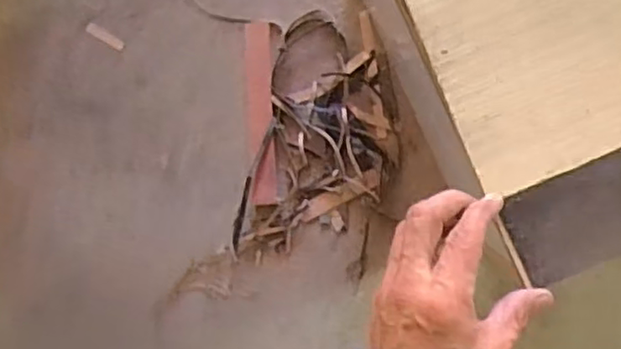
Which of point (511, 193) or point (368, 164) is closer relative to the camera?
point (511, 193)

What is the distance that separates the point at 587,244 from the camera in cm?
40.8

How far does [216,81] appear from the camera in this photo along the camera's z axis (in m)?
1.265

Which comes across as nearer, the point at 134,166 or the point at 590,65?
the point at 590,65

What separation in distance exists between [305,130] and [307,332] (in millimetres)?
367

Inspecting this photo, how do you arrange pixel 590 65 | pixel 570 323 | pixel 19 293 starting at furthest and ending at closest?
pixel 19 293 → pixel 570 323 → pixel 590 65

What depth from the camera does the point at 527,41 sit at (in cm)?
42.3

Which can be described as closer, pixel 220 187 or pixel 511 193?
pixel 511 193

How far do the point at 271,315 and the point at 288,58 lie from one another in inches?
18.37

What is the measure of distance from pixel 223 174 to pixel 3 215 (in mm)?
397

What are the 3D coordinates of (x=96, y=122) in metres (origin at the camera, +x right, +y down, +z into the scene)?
(-0.392, -0.095, 1.237)

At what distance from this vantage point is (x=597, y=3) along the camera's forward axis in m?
0.414

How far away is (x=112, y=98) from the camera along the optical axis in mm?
1242

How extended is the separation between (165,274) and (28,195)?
28.3 centimetres

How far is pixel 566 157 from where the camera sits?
0.412m

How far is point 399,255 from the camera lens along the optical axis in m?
0.396

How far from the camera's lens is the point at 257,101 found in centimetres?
121.4

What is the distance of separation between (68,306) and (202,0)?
62.9 cm

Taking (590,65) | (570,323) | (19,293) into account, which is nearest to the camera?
(590,65)

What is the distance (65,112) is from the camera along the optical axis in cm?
123.3

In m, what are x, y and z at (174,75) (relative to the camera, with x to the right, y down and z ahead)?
(-0.254, -0.186, 1.260)

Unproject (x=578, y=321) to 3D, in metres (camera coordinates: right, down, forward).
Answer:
(0.465, 0.255, 1.165)

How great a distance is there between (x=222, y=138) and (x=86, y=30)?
0.322 m
